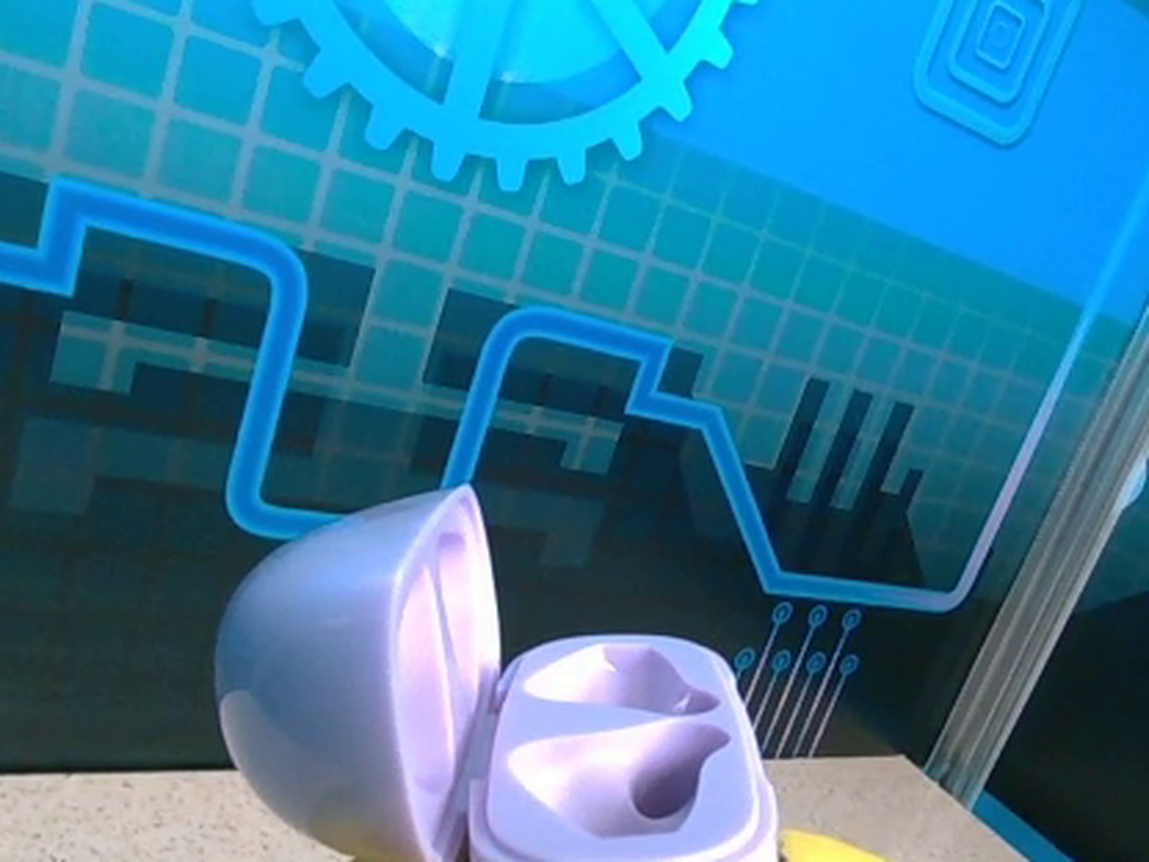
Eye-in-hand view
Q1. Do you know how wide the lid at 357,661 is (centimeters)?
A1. The lid at 357,661: about 2.2cm.

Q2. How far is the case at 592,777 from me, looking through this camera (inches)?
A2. I'd say 3.2in.

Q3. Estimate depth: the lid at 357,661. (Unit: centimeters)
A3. 7.4cm or so.

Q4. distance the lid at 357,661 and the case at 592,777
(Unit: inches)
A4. 0.8in

